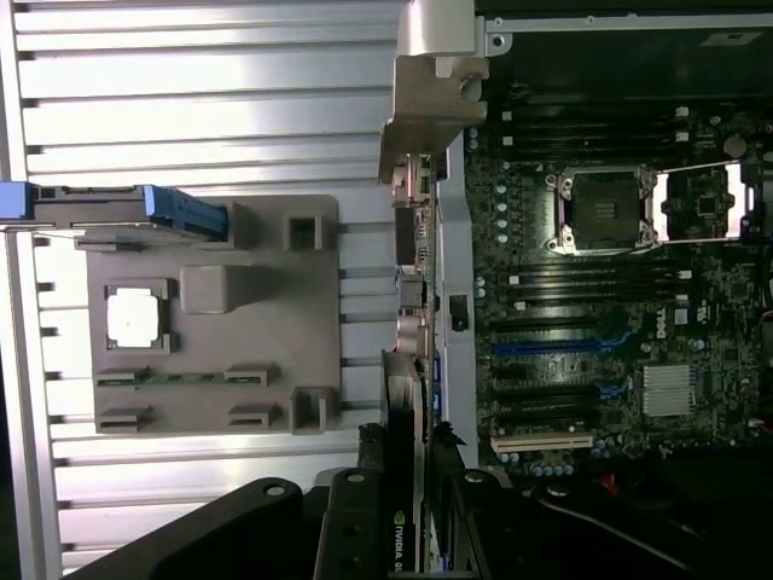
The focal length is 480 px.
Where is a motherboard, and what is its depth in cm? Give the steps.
Location: (621, 268)
Edges: (612, 458), (619, 106)
Apparent size = sqrt((619 - 612)^2 + (458 - 106)^2) = 352 px
Actual size ≈ 30.5 cm
Distance = focal length * actual size / apparent size = 480 * 30.5 / 352 = 41.6 cm
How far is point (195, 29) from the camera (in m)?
0.411
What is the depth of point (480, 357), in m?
0.413
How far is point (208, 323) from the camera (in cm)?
41.8
